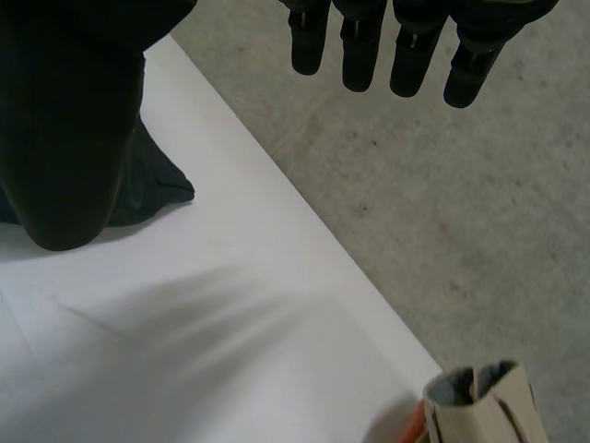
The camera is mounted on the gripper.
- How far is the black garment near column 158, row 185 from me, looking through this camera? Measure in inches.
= 13.4
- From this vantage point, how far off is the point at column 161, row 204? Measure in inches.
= 13.2
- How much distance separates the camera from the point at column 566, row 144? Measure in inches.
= 20.8
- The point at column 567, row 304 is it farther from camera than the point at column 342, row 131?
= No
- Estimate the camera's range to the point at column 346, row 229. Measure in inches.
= 26.6
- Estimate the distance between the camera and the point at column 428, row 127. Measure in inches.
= 23.9
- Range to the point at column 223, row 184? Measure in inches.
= 18.7
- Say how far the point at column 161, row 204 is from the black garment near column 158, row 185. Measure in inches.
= 0.8
